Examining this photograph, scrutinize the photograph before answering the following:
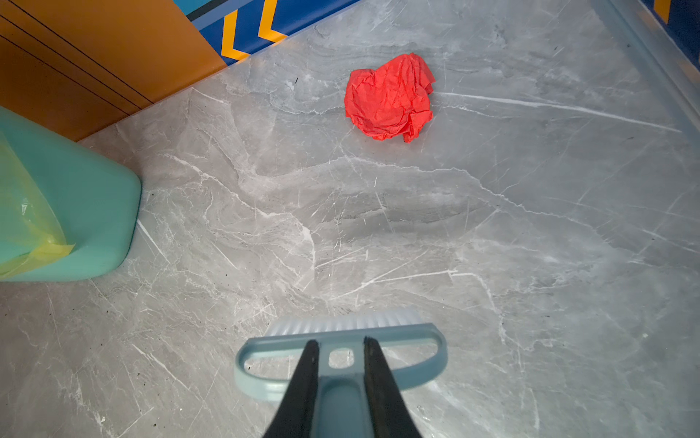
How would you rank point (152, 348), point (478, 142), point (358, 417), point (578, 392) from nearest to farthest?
point (358, 417), point (578, 392), point (478, 142), point (152, 348)

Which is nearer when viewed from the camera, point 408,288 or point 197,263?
point 408,288

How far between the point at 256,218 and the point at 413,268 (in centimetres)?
21.8

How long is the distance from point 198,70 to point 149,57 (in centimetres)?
8.0

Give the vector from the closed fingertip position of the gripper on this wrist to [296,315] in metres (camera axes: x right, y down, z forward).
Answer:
(-0.052, 0.064, 0.193)

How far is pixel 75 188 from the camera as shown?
345 mm

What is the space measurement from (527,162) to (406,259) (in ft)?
0.510

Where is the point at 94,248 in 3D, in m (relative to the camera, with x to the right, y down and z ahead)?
(-0.361, 0.052, 0.361)

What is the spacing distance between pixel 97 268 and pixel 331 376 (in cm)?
48.2

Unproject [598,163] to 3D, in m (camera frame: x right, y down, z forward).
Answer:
(0.245, -0.042, 0.234)

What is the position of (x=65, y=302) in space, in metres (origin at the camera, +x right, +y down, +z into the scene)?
(-0.479, 0.148, 0.426)

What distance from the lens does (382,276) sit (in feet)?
0.881

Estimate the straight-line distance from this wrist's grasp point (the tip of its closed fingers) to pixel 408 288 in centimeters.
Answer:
17.9

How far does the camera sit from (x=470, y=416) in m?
0.213

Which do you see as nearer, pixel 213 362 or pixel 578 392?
pixel 578 392

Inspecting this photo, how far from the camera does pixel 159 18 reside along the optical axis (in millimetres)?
409

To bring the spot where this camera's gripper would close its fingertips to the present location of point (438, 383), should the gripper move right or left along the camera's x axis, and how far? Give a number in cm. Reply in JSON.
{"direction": "right", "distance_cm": 9.0}

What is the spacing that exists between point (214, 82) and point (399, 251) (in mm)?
447

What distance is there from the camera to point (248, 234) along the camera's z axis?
342mm

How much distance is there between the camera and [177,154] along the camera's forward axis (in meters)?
0.439

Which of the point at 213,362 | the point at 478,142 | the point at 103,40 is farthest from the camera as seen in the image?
the point at 103,40

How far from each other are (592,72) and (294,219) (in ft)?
1.191

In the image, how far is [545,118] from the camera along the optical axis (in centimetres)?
26.0

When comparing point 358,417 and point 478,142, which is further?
point 478,142

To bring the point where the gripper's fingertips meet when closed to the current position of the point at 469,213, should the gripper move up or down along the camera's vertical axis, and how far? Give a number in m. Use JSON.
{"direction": "up", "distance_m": 0.048}

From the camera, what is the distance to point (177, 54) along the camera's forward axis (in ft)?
1.516

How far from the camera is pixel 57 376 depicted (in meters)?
0.384
